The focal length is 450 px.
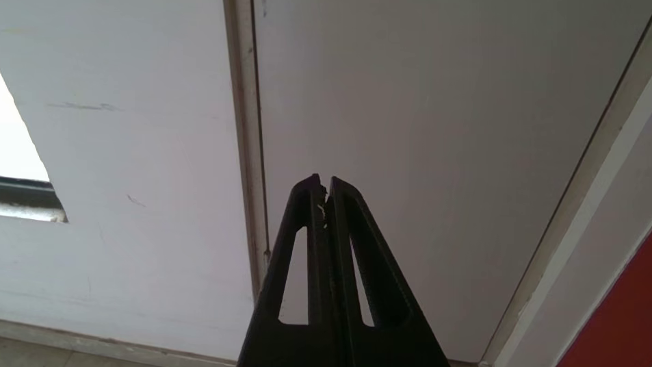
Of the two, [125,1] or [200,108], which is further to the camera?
[200,108]

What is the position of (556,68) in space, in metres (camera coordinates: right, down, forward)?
(0.300, -0.150, 0.622)

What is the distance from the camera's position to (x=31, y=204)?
0.906 m

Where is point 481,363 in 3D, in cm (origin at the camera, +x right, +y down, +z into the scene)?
(35.8, 41.7, 103.5)

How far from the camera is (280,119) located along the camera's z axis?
2.336 ft

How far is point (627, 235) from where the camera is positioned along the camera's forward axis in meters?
0.724

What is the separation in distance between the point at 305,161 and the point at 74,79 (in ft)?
1.287

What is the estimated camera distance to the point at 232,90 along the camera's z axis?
660mm

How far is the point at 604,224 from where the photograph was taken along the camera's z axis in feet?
2.359

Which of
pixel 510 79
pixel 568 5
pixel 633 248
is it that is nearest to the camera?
pixel 568 5

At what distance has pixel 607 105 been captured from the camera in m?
0.645

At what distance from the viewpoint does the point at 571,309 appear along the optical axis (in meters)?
0.837

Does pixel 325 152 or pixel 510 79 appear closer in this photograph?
pixel 510 79

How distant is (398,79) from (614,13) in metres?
0.259

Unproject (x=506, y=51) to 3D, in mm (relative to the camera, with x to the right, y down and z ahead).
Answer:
(234, -172, 615)

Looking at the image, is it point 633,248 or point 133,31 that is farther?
point 633,248

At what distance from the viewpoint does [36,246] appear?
0.953m

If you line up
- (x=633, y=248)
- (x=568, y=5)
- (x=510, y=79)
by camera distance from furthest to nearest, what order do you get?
(x=633, y=248) > (x=510, y=79) > (x=568, y=5)

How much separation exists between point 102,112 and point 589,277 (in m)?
0.866

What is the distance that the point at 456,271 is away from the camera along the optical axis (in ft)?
2.848

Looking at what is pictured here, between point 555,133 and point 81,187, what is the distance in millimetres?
820

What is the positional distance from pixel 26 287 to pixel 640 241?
1.314 m

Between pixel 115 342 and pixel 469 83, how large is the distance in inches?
43.23
